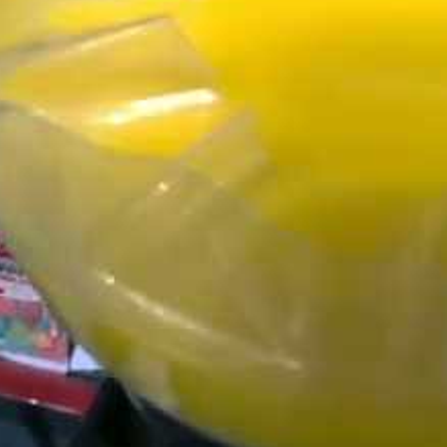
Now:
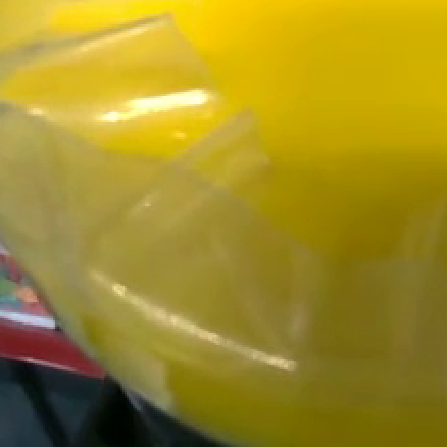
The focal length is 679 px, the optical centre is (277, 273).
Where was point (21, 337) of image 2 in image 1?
[32, 381]
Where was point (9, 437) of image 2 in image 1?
out of view
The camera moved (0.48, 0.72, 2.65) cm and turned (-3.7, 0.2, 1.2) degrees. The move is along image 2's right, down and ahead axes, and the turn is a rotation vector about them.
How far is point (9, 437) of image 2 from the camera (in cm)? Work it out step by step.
Same point in image 1: out of view, so can't triangulate
Estimated depth ≈ 103.8 cm
